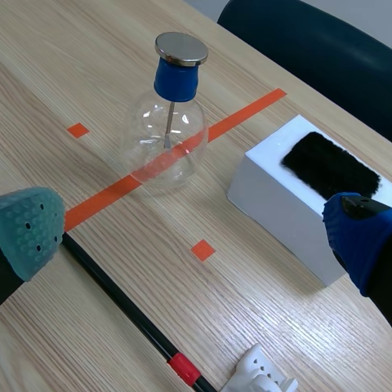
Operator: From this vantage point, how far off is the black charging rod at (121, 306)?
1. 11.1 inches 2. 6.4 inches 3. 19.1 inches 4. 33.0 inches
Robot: 1.
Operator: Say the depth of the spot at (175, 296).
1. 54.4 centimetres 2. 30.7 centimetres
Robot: 2.
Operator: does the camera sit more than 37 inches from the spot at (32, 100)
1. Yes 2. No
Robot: 2.
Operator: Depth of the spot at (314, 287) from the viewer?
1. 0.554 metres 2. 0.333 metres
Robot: 2.
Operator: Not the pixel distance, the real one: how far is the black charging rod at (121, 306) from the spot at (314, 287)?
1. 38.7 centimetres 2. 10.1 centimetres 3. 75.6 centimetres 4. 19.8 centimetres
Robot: 4.
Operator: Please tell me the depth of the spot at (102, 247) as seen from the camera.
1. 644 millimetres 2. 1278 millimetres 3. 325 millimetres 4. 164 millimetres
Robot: 3.
